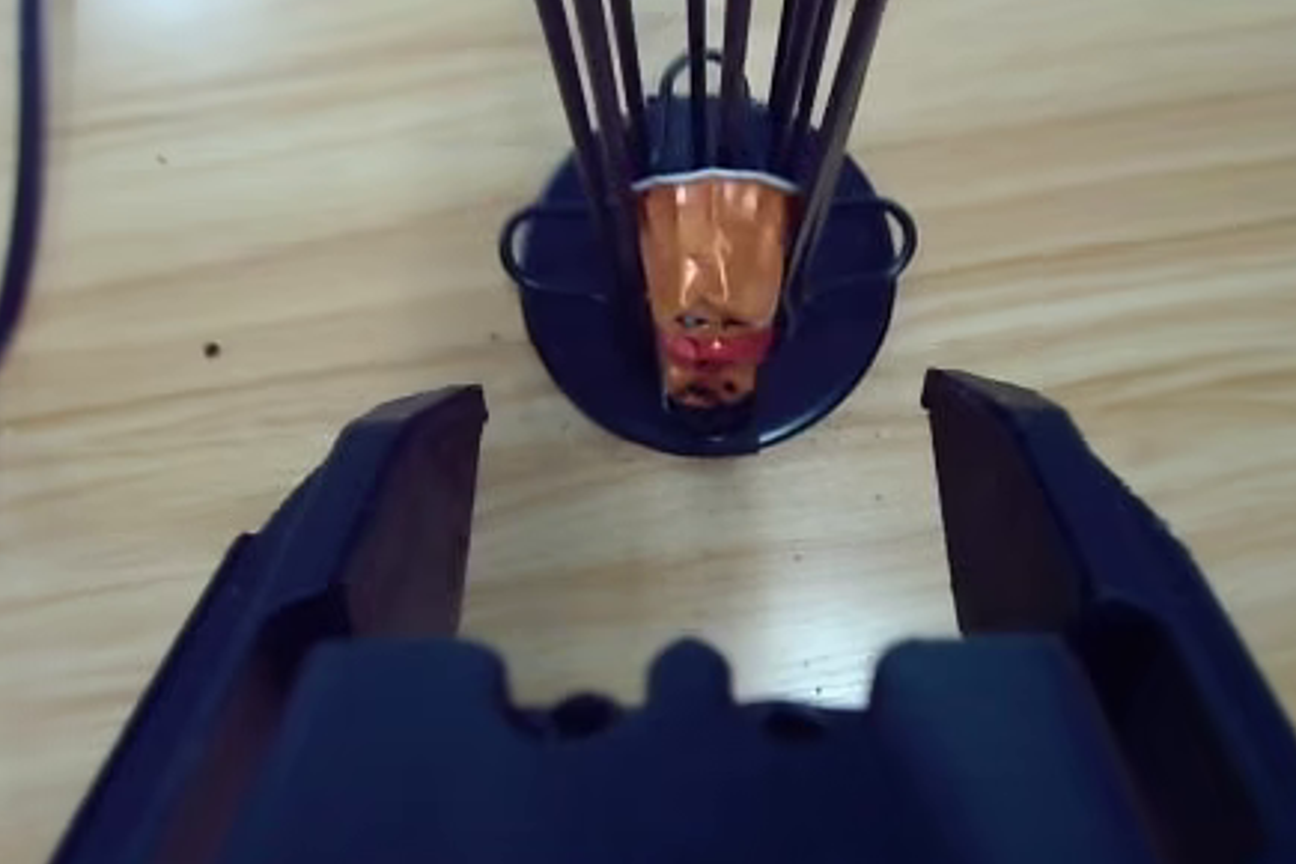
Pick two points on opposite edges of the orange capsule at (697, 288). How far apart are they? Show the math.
Physical span ≈ 2.5 cm
Edge pixels: (648, 292), (782, 283)
Apparent span = √((782 - 648)² + (292 - 283)²) = 134 px
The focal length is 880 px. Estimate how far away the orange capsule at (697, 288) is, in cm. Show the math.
Distance = focal length × physical span / apparent span = 880 × 2.5 / 134 = 16.4 cm
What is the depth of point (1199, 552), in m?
0.251
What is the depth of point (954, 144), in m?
0.272
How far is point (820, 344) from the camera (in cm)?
25.3
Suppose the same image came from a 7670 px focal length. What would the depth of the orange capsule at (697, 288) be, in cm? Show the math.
Distance = focal length × physical span / apparent span = 7670 × 2.5 / 134 = 143.1 cm
